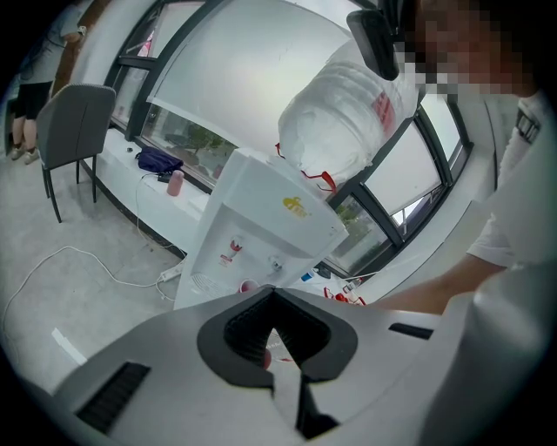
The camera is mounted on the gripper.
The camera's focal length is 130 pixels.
Which of the point at x=334, y=281 and the point at x=373, y=163 is the camera farther from? Answer: The point at x=334, y=281.
Give the depth of the point at x=288, y=264 relative to the camera. Answer: 343 millimetres.
The point at x=371, y=273 and the point at x=329, y=106: distance? Answer: 1341 millimetres.
Camera distance of the point at x=329, y=106? Answer: 188 millimetres.
Which one is more in the foreground, the point at x=303, y=148 or the point at x=371, y=273? Answer: The point at x=303, y=148.
What depth would a depth sensor at the camera report for the point at x=250, y=235? Answer: 311 millimetres.
Find the real distance, not the image one, between the point at x=250, y=235 and the point at x=373, y=163. Answer: 888 millimetres.
